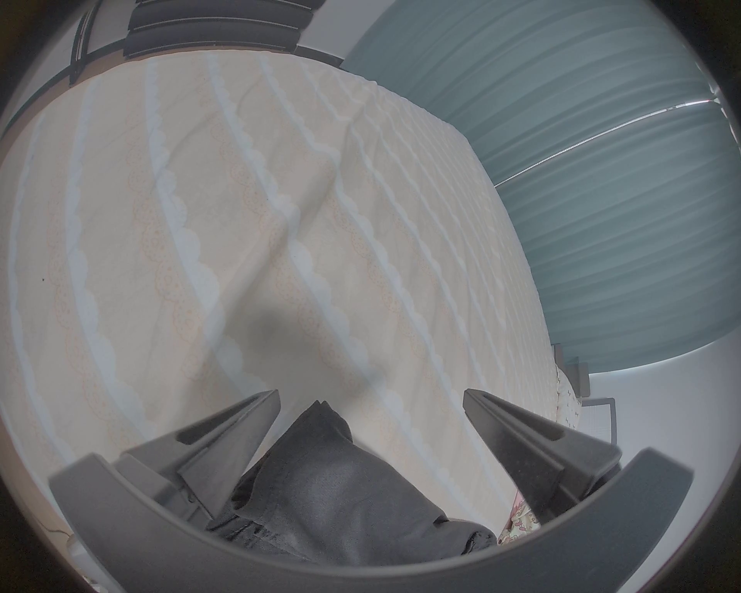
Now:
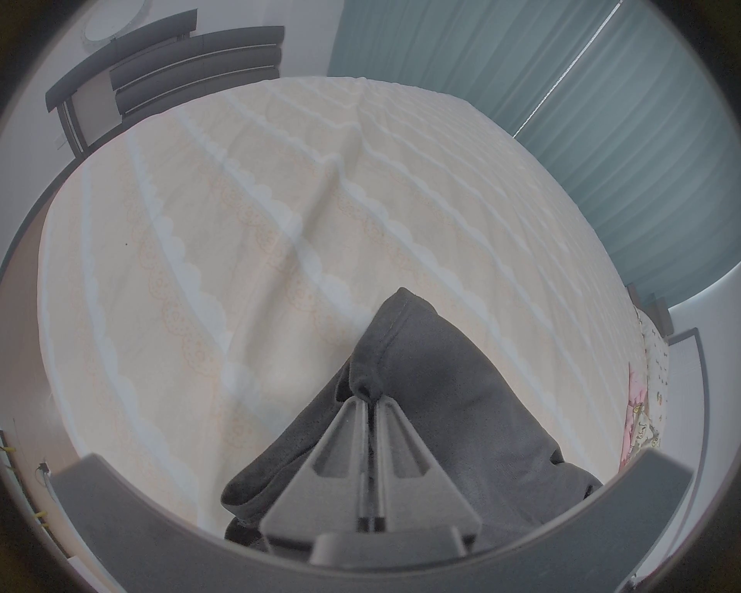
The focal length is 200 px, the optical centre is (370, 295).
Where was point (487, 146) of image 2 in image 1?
[467, 199]
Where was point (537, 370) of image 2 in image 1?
[437, 452]
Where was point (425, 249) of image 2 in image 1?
[360, 344]
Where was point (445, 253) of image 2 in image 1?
[380, 348]
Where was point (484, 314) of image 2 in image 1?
[400, 410]
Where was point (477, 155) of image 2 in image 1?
[454, 212]
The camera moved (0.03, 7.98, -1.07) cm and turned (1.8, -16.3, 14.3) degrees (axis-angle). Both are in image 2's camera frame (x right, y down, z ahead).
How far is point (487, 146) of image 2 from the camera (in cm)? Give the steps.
Same point in image 1: (467, 199)
Lens distortion: too large to triangulate
Depth ≈ 38.2 cm
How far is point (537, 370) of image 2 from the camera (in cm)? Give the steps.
Same point in image 1: (437, 452)
Lens distortion: too large to triangulate
Depth ≈ 15.8 cm
